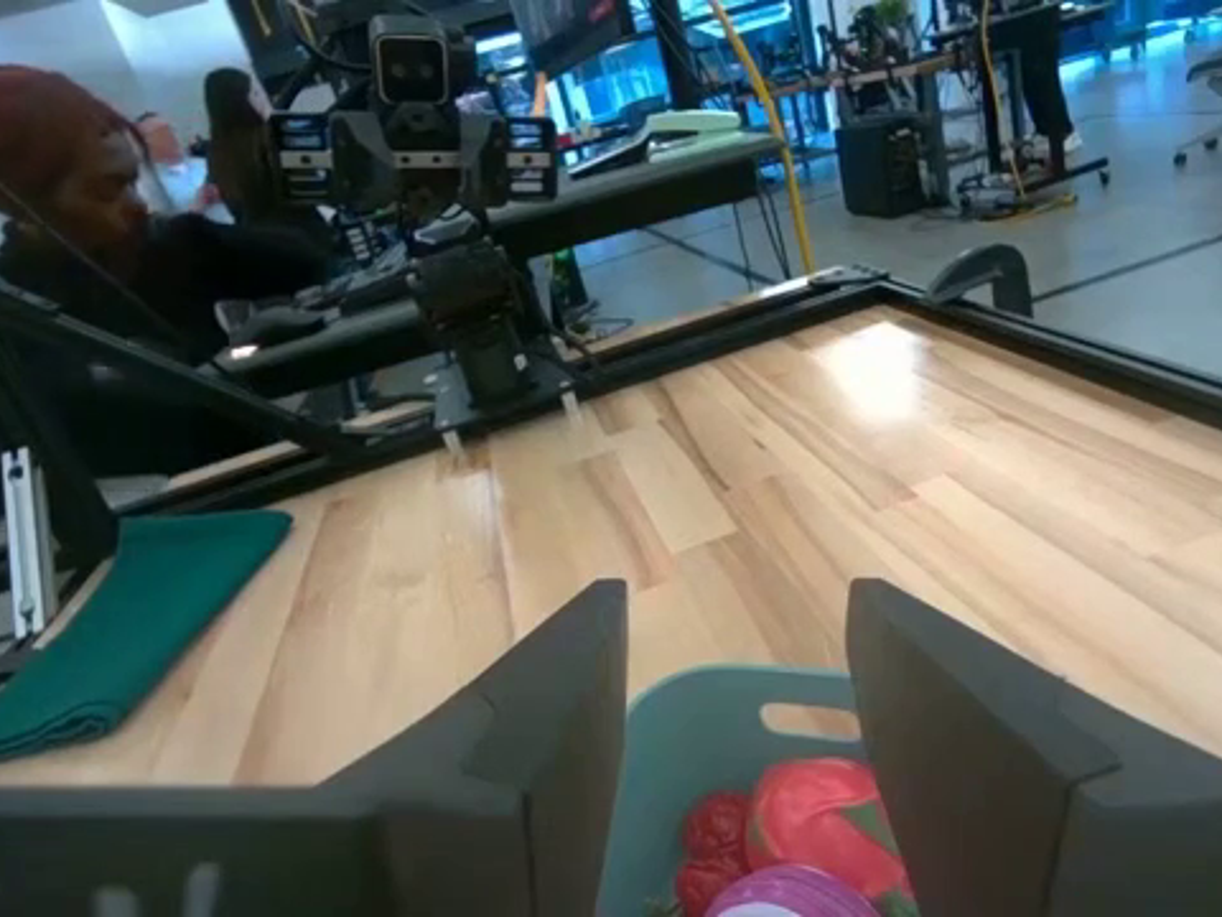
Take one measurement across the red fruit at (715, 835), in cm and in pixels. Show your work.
Actual size ≈ 2.0 cm
Endpoints: (714, 858), (717, 794)
Size in pixels = √((717 - 714)² + (858 - 794)²) = 64 px
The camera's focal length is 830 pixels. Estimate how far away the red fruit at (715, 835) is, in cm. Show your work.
Distance = focal length × actual size / size in pixels = 830 × 2.0 / 64 = 25.9 cm
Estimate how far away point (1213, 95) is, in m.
4.894
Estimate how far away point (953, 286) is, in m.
0.678
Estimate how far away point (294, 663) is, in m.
0.458
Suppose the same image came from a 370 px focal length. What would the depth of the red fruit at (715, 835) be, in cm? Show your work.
Distance = focal length × actual size / size in pixels = 370 × 2.0 / 64 = 11.6 cm
